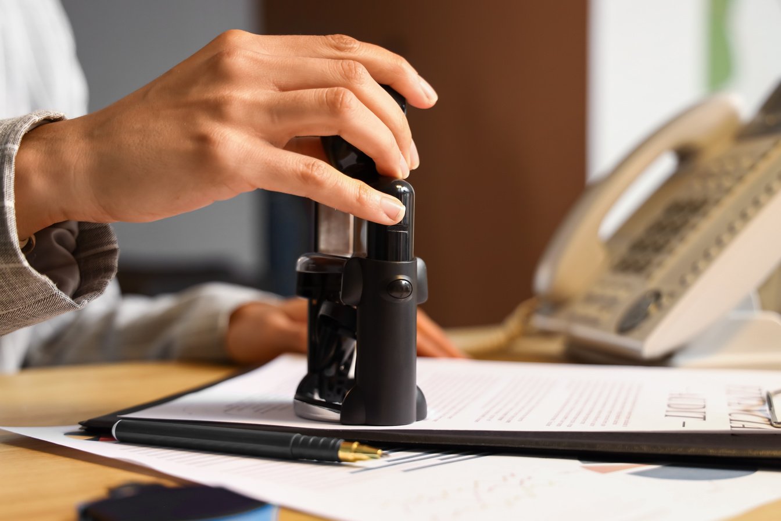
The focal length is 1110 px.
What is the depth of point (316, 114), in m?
0.452
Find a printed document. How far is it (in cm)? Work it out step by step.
Position in the image: (512, 397)
Edge pixels: (128, 416), (774, 387)
Apparent size = sqrt((774 - 128)^2 + (416 - 387)^2) = 647 px
Actual size ≈ 29.6 cm
Depth = focal length * actual size / apparent size = 1110 * 29.6 / 647 = 50.8 cm
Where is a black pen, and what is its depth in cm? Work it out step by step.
Position in the image: (240, 441)
Edge pixels: (111, 429), (380, 455)
Apparent size = sqrt((380 - 111)^2 + (455 - 429)^2) = 270 px
Actual size ≈ 10.4 cm
Depth = focal length * actual size / apparent size = 1110 * 10.4 / 270 = 42.8 cm
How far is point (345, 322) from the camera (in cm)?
47.1
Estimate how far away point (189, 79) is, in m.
0.472
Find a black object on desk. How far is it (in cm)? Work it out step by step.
Position in the image: (361, 306)
Edge pixels: (361, 423), (385, 86)
Apparent size = sqrt((385 - 361)^2 + (423 - 86)^2) = 338 px
Actual size ≈ 13.7 cm
Depth = focal length * actual size / apparent size = 1110 * 13.7 / 338 = 45.0 cm
